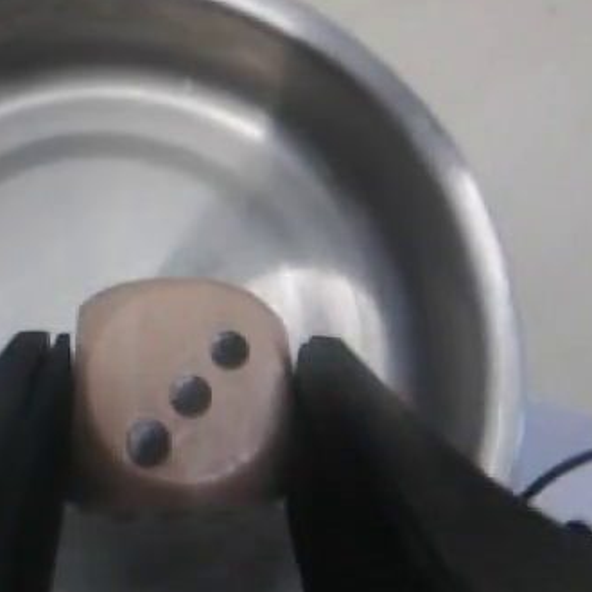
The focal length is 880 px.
**Hey, how wide's the pale beige die located at (148, 332), in m?**
0.026

**How far away from the viewer does the pale beige die located at (148, 332) sit, in m?**
0.110

**Distance, the steel bowl located at (15, 135) to the pale beige die located at (148, 332), in m?**
0.137

